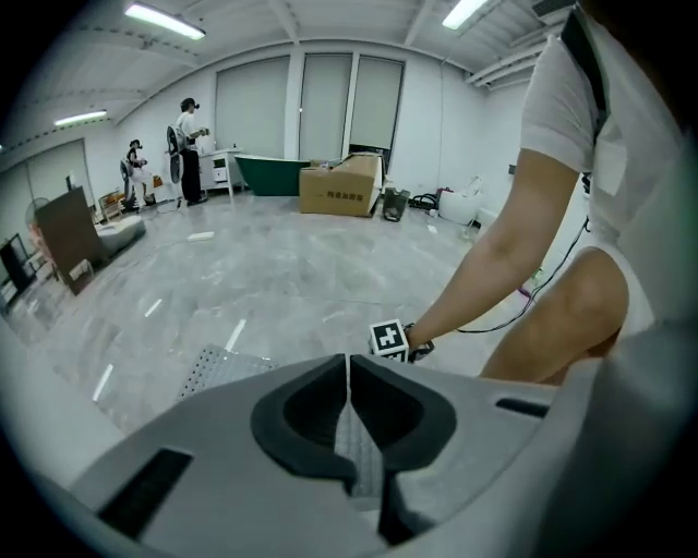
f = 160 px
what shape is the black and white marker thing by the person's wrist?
a cube
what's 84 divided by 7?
12
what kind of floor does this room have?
it's a shiny grey floor with a marbled look.
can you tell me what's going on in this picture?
a fisheye view past a gripper's black jaws shows someone in white reaching down close by, with two people wearing headsets at the back of a bright room.
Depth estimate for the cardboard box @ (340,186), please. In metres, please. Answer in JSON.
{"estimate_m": 1.51}
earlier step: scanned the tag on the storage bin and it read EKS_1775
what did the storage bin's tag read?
EKS_1775
